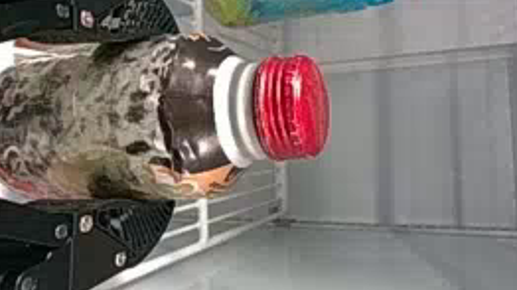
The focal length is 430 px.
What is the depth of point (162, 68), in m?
0.14
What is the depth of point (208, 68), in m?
0.14
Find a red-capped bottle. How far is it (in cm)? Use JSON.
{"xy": [58, 125], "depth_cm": 14.8}
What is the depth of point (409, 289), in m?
0.27
